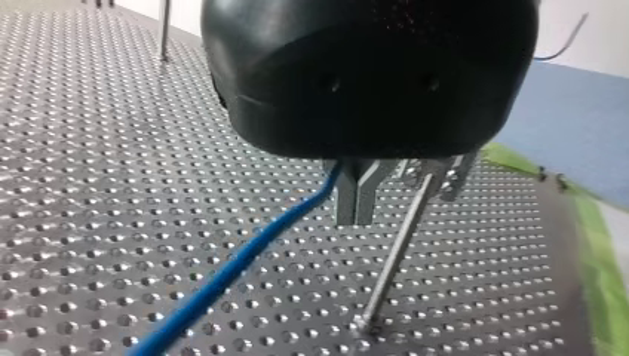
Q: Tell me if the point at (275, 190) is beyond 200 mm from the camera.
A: Yes
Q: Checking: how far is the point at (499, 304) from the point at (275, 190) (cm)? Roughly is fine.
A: Just about 21 cm.
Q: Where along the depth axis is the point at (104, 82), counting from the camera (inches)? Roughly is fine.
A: Somewhere near 20 in.
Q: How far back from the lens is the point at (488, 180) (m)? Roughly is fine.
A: Maybe 0.57 m.
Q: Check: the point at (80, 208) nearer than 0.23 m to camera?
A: No
